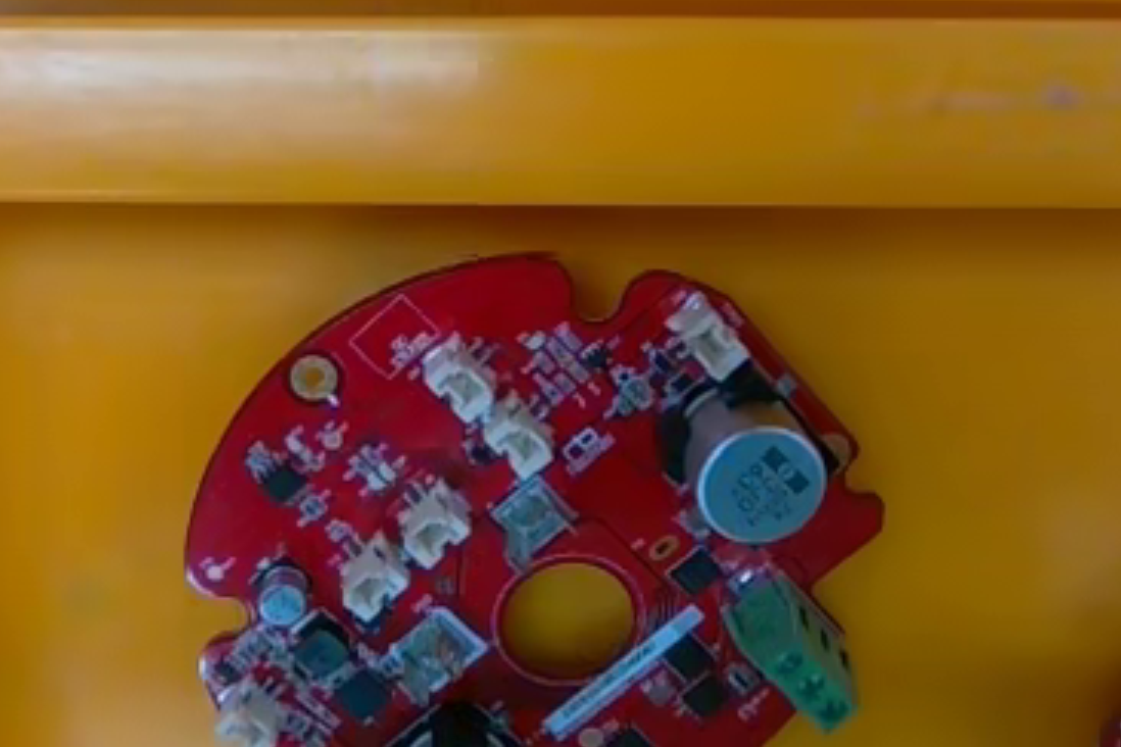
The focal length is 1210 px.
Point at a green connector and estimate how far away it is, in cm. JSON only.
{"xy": [794, 644], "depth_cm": 15.7}
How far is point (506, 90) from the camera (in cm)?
9.7
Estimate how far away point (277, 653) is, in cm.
16.9
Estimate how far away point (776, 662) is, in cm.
15.9
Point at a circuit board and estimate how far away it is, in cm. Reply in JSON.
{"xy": [375, 521], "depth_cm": 16.3}
